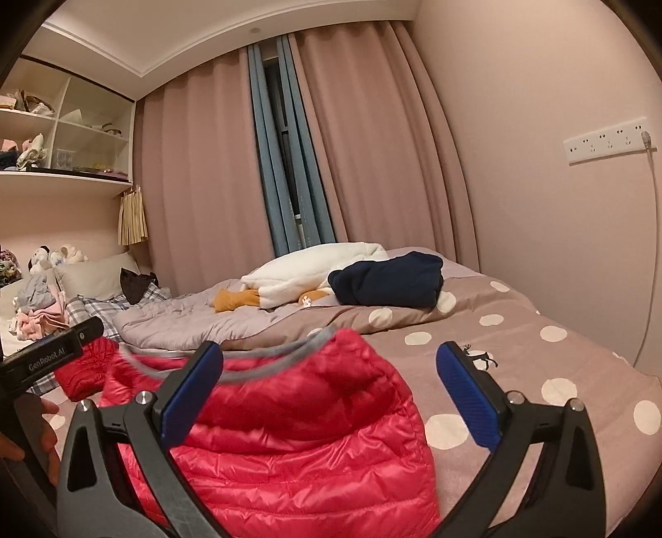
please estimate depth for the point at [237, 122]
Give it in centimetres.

Approx. 142.6 cm.

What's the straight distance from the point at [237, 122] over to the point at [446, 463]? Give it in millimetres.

Approx. 1897 mm.

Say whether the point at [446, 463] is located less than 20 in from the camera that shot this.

Yep.

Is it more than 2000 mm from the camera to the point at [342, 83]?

Nope.

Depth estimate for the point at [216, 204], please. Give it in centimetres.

Approx. 152.4 cm.

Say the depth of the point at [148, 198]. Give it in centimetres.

Approx. 151.9 cm.

